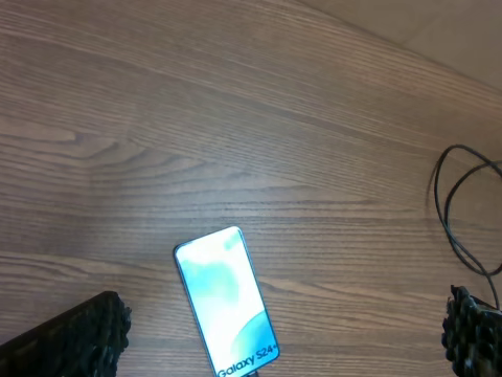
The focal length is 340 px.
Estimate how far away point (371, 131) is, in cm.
49.4
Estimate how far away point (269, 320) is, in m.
0.389
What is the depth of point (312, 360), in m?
0.411
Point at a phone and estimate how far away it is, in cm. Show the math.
Location: (212, 258)
Opposite edges: (195, 315), (260, 293)
Size in pixels = sqrt((260 - 195)^2 + (315 - 293)^2) = 69 px
Actual size ≈ 7.4 cm
Depth = focal length * actual size / size in pixels = 340 * 7.4 / 69 = 36.5 cm
